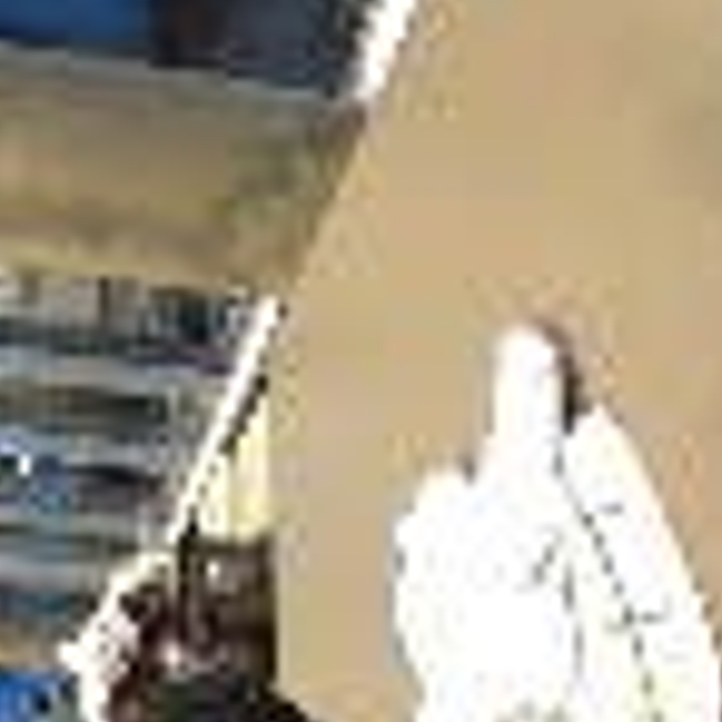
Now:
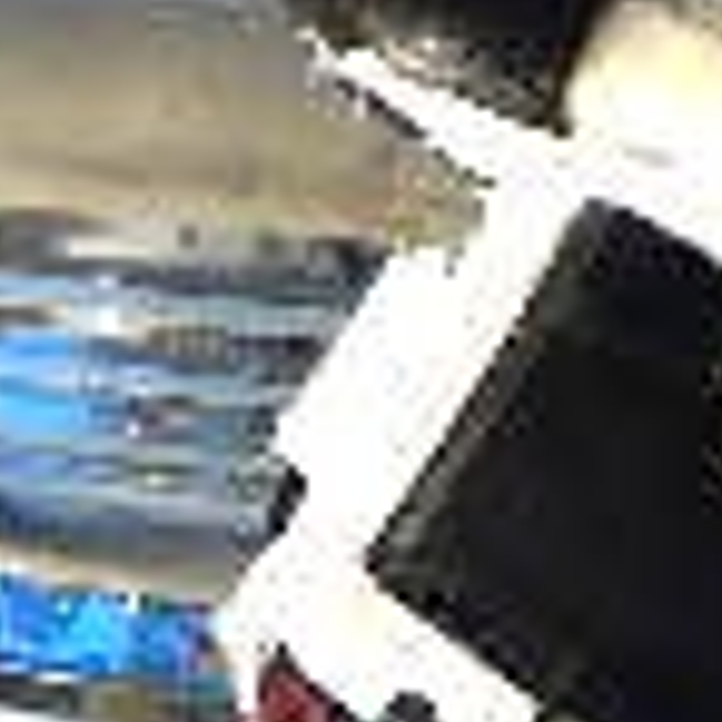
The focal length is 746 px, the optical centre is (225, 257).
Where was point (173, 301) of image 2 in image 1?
[15, 356]
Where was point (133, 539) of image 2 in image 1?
out of view
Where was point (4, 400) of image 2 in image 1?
out of view
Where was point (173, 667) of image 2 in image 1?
out of view
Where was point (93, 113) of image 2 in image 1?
out of view
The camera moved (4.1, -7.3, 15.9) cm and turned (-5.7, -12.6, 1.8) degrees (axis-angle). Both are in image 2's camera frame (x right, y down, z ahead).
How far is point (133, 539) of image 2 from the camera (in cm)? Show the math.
Match in image 1: out of view, so can't triangulate
Estimated depth: about 609.7 cm
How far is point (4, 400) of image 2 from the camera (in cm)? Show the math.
Match in image 1: out of view, so can't triangulate
Estimated depth: about 475.6 cm
